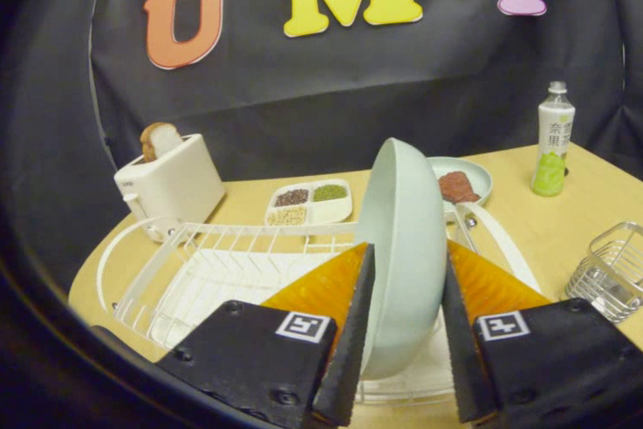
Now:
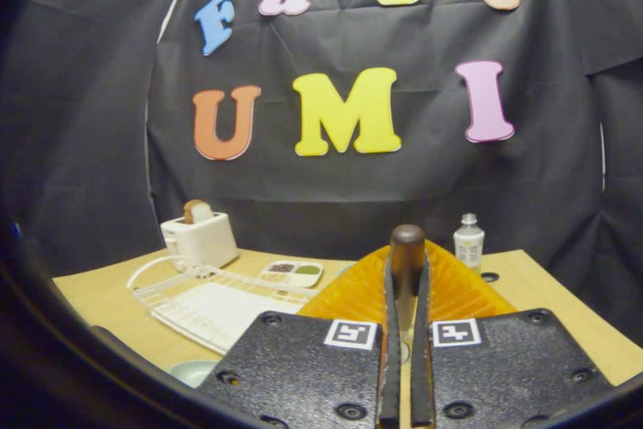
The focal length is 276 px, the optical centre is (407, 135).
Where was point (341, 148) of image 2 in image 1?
[347, 21]
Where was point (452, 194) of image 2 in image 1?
[487, 72]
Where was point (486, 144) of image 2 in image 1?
[518, 19]
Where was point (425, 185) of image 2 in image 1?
[455, 65]
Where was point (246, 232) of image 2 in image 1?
[228, 156]
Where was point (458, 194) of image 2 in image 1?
[495, 72]
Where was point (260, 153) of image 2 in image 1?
[236, 44]
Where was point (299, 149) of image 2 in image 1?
[289, 29]
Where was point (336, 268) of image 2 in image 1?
[365, 180]
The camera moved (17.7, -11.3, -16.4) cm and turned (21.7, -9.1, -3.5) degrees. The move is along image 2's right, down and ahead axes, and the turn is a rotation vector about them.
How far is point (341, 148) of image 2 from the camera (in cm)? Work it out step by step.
Match in image 1: (347, 21)
Lens distortion: too large to triangulate
Depth ~ 84.5 cm
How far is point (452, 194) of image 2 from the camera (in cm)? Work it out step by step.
Match in image 1: (487, 72)
Lens distortion: too large to triangulate
Depth ~ 83.4 cm
